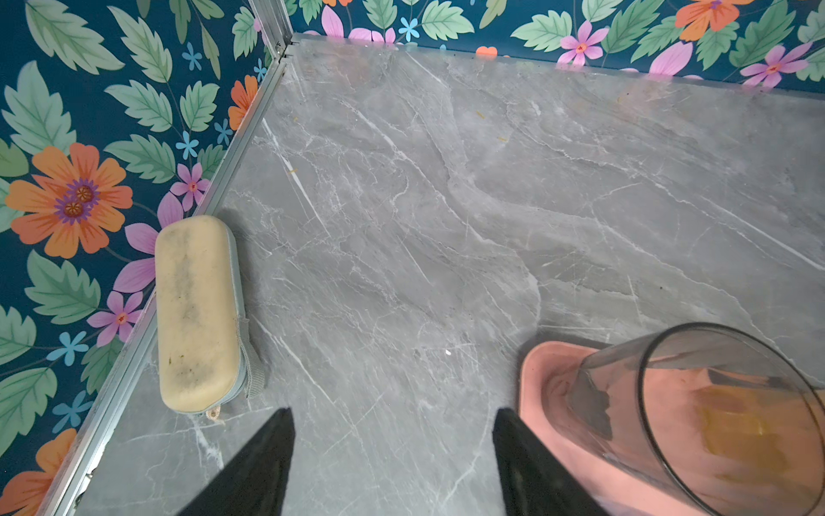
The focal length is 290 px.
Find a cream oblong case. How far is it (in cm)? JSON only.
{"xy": [207, 359], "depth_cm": 24.9}
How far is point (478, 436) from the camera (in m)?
0.259
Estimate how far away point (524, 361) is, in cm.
27.1
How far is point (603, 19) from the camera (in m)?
0.390
